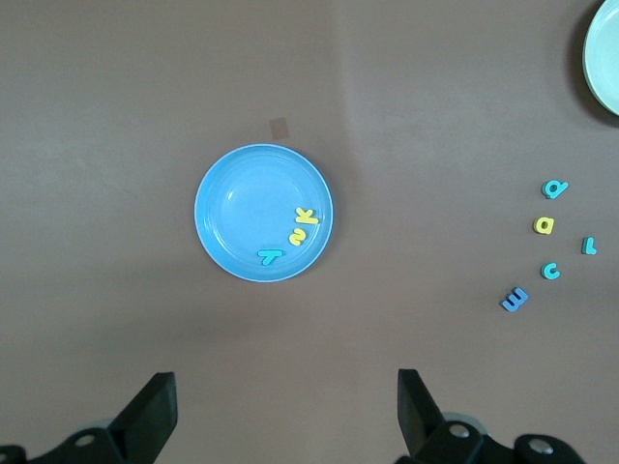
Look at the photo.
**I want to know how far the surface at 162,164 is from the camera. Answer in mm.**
549 millimetres.

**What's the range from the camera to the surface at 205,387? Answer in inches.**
23.4 inches.

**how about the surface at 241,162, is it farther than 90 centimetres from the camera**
No.

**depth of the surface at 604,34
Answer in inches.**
20.3 inches.

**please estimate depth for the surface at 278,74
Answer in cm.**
53.3 centimetres.

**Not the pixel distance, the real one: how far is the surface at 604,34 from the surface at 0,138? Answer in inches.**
34.3 inches.

